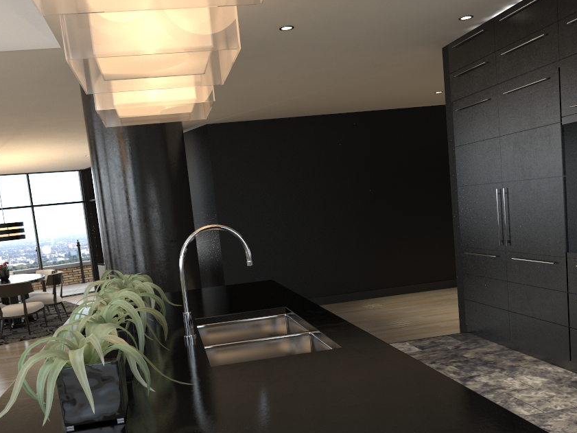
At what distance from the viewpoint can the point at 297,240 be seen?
28.9 feet

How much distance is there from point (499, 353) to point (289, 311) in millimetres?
2663

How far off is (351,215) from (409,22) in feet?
15.0

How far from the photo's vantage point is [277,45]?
4816mm

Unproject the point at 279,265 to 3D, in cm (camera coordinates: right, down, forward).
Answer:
(-13, 71, 875)

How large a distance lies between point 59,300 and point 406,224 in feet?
18.7

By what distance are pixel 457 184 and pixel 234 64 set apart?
217 centimetres

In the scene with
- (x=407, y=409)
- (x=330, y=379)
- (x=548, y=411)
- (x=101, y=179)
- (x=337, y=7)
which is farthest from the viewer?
(x=101, y=179)

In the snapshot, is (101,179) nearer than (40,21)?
No

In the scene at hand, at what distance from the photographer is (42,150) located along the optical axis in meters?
9.45

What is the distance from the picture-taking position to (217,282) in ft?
28.8

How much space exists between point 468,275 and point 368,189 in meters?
3.84

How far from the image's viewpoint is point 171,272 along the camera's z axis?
4.73 m

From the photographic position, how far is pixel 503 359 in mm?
4479

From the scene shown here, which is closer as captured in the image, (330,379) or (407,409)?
(407,409)

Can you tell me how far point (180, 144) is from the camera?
196 inches

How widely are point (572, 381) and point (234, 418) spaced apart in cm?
325

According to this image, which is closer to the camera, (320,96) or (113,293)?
(113,293)

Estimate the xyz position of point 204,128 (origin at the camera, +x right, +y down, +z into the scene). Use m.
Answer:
(-1.17, -1.21, 8.59)

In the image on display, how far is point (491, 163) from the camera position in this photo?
4844 millimetres

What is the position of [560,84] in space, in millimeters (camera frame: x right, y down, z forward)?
(1712, -819, 4003)

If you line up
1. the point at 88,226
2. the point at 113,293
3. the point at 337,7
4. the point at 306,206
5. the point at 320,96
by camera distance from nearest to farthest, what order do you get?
the point at 113,293 < the point at 337,7 < the point at 320,96 < the point at 306,206 < the point at 88,226

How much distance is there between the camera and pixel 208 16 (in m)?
1.99
